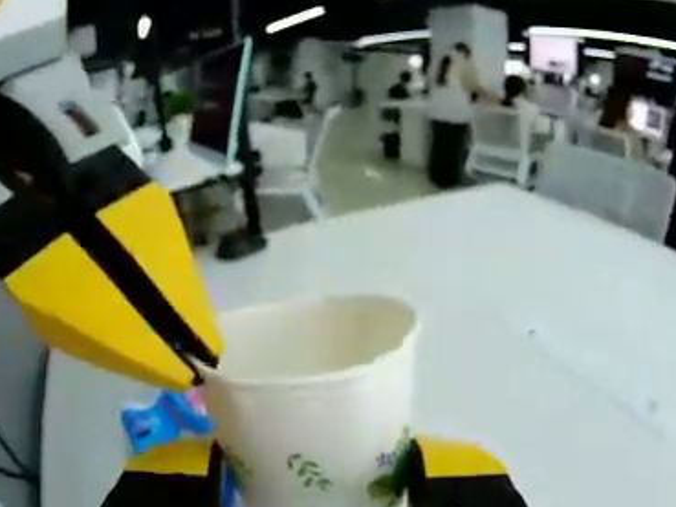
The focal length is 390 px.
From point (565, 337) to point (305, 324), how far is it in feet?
1.495

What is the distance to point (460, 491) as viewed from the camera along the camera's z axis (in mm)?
74

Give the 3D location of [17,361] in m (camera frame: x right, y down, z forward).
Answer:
(-0.403, 0.136, 0.354)

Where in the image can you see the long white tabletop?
[653, 387]

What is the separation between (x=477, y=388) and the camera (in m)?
0.378

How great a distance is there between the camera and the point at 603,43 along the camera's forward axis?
3.329m

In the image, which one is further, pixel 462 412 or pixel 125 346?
pixel 462 412

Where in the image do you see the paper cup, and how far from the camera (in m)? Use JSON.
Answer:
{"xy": [312, 423], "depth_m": 0.078}

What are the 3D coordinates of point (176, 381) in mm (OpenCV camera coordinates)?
(-36, 29, 79)

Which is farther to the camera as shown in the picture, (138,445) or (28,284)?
(138,445)

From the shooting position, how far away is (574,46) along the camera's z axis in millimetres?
2647

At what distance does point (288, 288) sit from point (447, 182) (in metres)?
3.342

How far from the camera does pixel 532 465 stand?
0.281 meters

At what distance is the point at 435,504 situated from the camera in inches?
2.80

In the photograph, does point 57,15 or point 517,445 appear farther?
point 517,445

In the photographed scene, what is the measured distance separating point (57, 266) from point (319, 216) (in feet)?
5.109

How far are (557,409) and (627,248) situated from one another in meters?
0.564

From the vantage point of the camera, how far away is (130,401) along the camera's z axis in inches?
14.15

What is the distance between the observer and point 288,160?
2.004 metres
